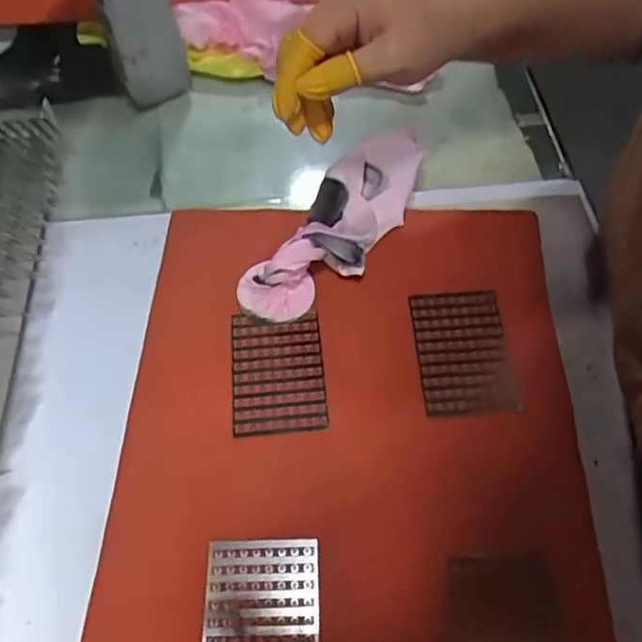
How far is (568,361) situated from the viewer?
0.381 meters

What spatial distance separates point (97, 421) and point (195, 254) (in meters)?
0.135

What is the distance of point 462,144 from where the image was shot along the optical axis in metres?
0.502

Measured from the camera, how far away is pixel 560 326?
15.35 inches

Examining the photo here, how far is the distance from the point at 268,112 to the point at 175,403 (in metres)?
0.271

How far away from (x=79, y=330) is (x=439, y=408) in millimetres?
241

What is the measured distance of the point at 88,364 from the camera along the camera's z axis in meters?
0.394

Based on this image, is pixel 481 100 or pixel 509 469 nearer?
pixel 509 469

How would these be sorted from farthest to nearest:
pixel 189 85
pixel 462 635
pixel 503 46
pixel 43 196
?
pixel 189 85, pixel 43 196, pixel 503 46, pixel 462 635

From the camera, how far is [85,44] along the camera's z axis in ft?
1.933

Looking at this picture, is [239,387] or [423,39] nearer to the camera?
[423,39]

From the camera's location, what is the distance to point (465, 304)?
395 mm

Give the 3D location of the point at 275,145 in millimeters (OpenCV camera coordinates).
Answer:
(-40, -154, 534)

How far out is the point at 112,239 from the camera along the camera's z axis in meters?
0.446

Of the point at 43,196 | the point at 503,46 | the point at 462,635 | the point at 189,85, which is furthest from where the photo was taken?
the point at 189,85

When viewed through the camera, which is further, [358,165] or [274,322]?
[358,165]

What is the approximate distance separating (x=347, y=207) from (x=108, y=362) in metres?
0.192

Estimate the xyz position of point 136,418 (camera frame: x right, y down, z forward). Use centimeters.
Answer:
(-11.0, 5.8, 36.2)

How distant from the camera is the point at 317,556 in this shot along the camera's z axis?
12.59 inches

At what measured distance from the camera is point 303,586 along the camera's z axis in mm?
313

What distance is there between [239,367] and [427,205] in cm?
18.6

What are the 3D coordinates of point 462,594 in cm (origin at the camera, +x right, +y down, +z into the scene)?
(7.4, 14.3, 31.8)

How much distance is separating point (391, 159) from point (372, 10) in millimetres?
148
